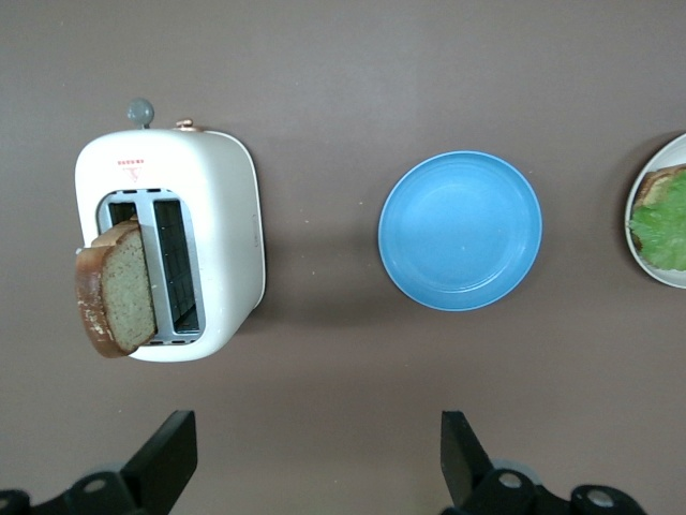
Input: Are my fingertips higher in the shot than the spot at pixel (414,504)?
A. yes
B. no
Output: A
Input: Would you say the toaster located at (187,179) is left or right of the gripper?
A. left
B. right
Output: A
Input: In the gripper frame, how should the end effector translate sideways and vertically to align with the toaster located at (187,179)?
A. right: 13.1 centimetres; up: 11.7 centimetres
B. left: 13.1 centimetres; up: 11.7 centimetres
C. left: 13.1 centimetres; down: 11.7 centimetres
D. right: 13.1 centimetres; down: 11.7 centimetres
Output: B
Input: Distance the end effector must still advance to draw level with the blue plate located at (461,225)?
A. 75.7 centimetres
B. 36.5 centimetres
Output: B
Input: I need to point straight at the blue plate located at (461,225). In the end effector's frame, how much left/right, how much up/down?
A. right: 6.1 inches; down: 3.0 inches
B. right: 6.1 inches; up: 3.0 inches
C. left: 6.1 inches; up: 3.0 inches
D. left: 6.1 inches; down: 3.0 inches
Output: B
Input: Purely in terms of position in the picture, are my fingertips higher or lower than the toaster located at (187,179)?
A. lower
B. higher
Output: A
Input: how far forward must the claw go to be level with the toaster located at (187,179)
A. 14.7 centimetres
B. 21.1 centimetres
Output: B
